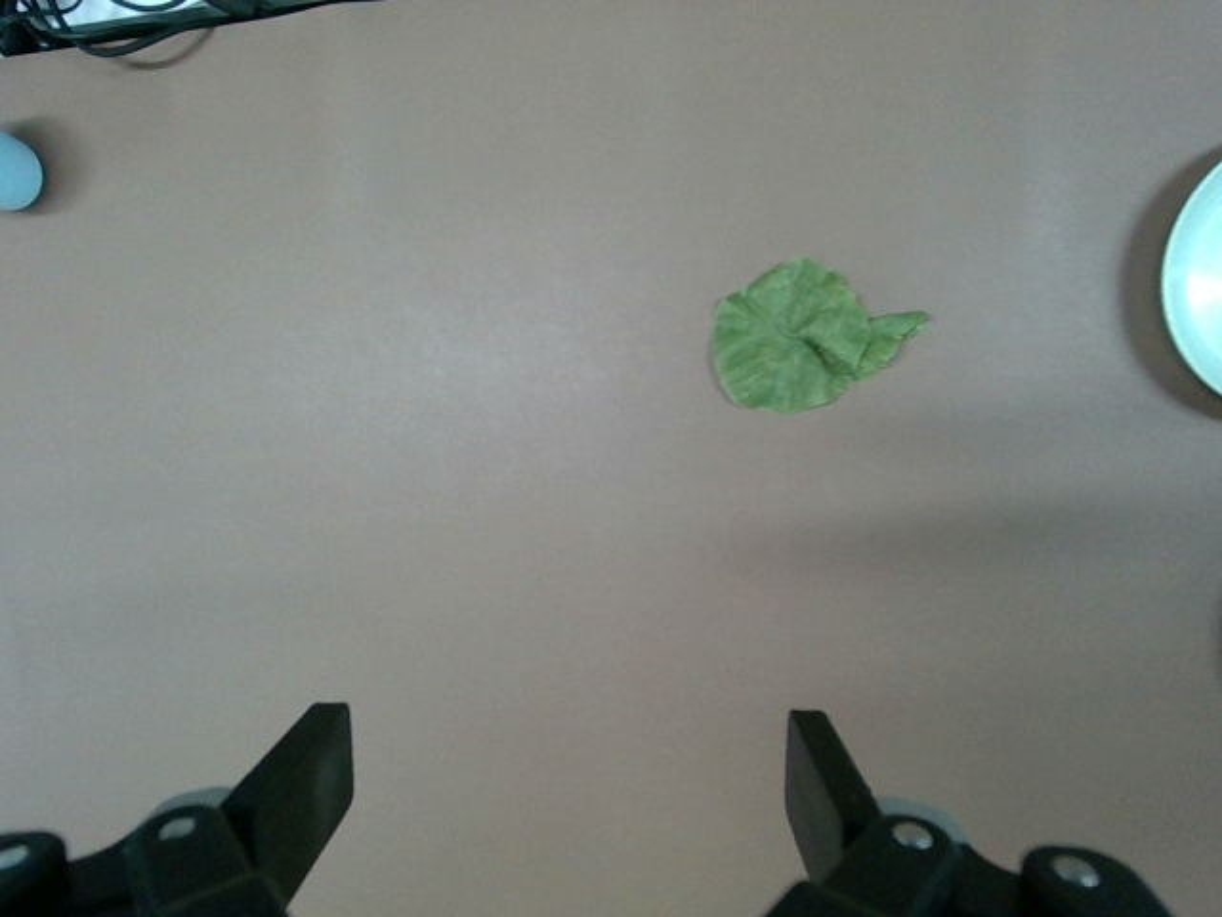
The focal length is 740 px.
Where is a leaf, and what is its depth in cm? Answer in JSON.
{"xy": [795, 339], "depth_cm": 54.5}
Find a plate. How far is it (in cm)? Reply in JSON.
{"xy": [1194, 247], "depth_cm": 50.3}
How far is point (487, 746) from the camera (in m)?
0.609
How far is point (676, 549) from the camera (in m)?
0.575
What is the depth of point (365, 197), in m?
0.577
